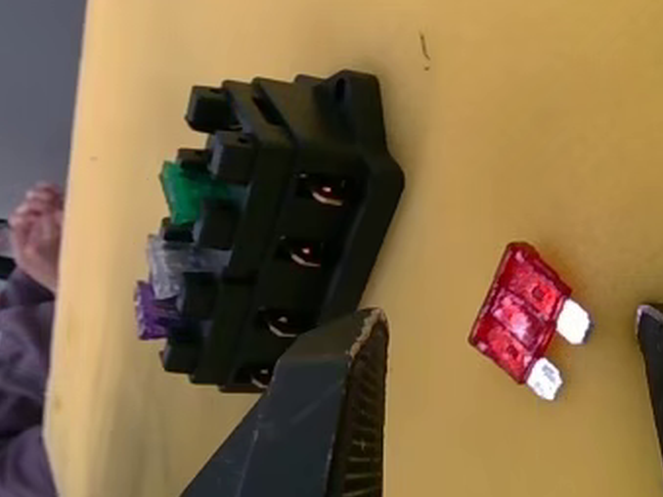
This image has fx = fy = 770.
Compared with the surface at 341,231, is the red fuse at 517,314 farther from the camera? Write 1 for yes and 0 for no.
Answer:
0
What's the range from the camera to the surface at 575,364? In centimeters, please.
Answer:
10.7 cm
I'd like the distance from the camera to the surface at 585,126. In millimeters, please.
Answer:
108 mm
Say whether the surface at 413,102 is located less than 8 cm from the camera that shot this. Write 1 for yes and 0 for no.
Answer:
0
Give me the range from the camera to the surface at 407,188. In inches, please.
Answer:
6.1 in
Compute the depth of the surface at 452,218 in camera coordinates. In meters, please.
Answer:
0.138 m
